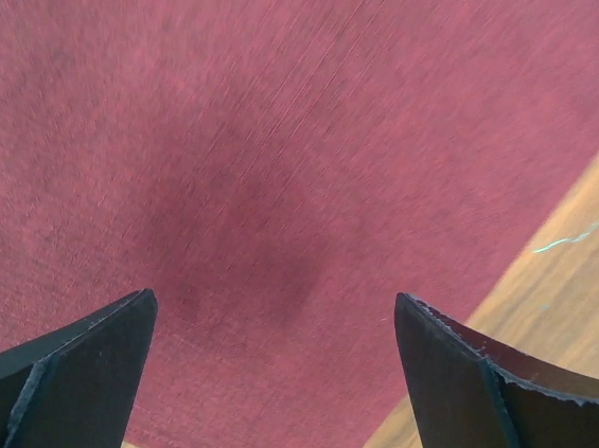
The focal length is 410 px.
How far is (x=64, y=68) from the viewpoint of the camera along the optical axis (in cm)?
15.3

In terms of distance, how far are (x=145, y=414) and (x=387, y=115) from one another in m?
0.18

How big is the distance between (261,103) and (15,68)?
9.1 cm

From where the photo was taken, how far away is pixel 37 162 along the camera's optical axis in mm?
159

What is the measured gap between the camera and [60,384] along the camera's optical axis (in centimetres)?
8.7

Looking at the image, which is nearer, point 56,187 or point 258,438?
point 56,187

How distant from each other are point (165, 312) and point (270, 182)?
0.248ft

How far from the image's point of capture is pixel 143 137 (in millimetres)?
164

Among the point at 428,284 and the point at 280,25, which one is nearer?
the point at 280,25

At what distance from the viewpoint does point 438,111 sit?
188 mm

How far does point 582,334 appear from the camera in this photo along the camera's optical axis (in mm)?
243

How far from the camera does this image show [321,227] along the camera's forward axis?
0.624ft

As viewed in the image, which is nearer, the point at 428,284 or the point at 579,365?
the point at 428,284

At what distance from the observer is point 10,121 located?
0.15 m

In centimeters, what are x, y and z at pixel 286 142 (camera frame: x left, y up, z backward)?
(0.5, 3.5, -17.7)

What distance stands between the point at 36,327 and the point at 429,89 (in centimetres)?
20.1

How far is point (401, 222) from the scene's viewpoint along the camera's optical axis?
0.20 meters

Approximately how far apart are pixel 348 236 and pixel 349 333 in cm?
5.1

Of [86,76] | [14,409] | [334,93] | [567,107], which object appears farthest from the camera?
[567,107]

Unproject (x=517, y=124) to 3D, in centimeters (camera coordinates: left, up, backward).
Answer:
(-10.4, 4.8, -19.8)

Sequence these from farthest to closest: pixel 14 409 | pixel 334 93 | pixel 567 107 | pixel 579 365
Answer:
pixel 579 365
pixel 567 107
pixel 334 93
pixel 14 409

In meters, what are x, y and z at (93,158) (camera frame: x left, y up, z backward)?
(0.081, 0.026, -0.162)

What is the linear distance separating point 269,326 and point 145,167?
0.09m
